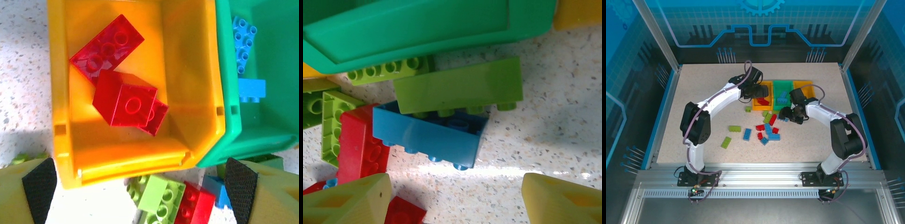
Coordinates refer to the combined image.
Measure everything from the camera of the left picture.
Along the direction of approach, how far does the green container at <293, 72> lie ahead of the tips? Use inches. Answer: ~5.8 in
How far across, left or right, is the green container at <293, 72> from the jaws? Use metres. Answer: right: 0.156 m
